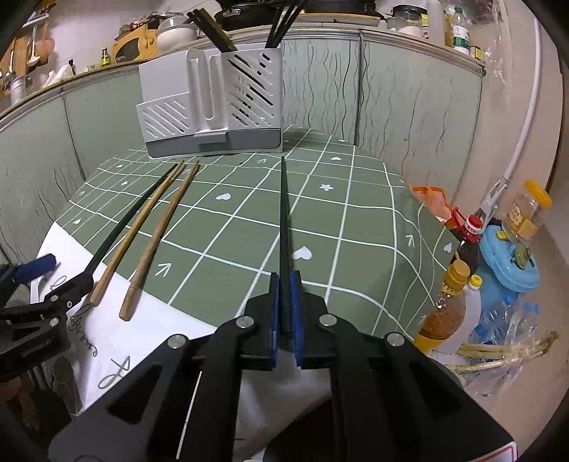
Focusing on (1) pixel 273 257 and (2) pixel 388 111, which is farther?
(2) pixel 388 111

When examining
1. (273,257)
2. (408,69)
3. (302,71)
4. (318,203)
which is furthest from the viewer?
(302,71)

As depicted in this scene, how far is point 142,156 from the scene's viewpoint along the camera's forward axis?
0.358m

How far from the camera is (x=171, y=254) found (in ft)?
0.533

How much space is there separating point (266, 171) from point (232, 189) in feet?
0.175

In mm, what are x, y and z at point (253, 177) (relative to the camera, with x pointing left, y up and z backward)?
(34, 59, -255)

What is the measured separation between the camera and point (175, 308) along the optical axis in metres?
0.125

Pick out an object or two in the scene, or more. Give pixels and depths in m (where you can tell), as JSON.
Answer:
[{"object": "holder", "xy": [213, 106], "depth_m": 0.275}, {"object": "blue container", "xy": [504, 267]}, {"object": "yellow-lidded jar", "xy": [526, 213]}]

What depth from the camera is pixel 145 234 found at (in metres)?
0.181

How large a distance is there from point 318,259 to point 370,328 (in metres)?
0.062

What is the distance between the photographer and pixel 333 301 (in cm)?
12.8

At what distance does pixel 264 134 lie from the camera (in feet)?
0.999

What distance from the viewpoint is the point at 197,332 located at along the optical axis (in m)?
0.113

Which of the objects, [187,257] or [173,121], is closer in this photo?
[187,257]

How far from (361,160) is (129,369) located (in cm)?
35.4

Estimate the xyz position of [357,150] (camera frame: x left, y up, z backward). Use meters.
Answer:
(-0.128, 0.131, -0.339)

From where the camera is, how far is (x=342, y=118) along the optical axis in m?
0.640

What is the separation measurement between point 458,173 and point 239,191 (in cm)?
79.0
